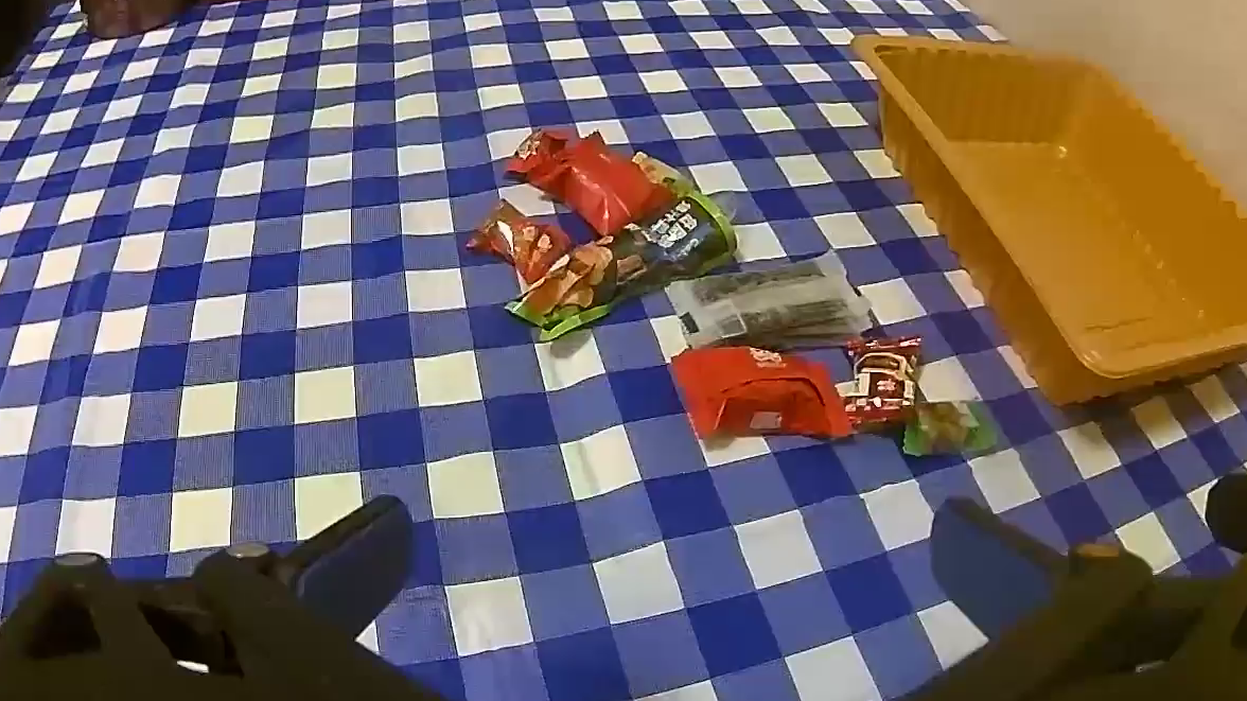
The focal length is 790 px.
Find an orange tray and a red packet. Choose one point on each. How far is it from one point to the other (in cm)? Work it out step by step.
Orange tray: pixel (1109, 256), depth ≈ 44.3 cm
Red packet: pixel (738, 389), depth ≈ 31.5 cm
Difference in the image plane ≈ 25.7 cm
Depth difference = 44.3 - 31.5 = 12.8 cm
Total distance = sqrt(difference in the image plane^2 + depth difference^2) = sqrt(25.7^2 + 12.8^2) = 28.7 cm
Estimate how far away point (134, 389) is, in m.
0.30
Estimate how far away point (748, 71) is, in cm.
54.4
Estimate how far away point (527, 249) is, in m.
0.38
